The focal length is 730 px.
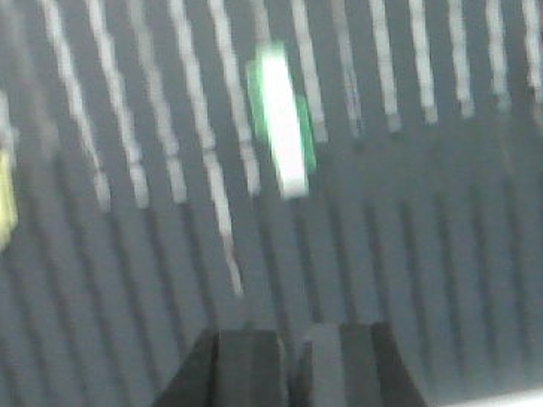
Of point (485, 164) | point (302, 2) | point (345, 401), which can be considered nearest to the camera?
point (345, 401)

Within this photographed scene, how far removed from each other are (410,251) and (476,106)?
0.071m

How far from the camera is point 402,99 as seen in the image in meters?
0.316

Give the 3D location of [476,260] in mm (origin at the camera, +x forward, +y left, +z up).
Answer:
(340, -95, -26)

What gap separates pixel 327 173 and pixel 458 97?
66 mm

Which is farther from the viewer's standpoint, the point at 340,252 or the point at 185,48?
the point at 340,252

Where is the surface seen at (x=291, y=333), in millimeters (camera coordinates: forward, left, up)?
(346, -10, -61)

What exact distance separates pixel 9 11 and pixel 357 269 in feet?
0.603

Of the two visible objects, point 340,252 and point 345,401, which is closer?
point 345,401

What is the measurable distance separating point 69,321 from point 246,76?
0.448 feet

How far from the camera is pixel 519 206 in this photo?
333 millimetres

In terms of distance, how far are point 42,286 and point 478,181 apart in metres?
0.200

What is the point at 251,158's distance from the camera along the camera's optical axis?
1.049 ft

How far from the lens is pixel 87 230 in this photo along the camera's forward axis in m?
0.325

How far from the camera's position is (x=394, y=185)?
0.327 metres

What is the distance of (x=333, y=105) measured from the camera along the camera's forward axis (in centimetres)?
31.5

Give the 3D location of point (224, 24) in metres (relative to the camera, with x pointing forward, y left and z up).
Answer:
(0.303, 0.019, 0.074)

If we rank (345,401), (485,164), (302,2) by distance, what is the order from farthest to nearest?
(485,164)
(302,2)
(345,401)

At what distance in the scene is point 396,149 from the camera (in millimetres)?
322

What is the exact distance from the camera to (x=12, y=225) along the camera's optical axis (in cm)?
32.2

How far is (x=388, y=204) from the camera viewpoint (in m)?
0.330

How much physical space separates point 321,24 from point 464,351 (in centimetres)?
17.0

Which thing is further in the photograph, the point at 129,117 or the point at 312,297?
the point at 312,297
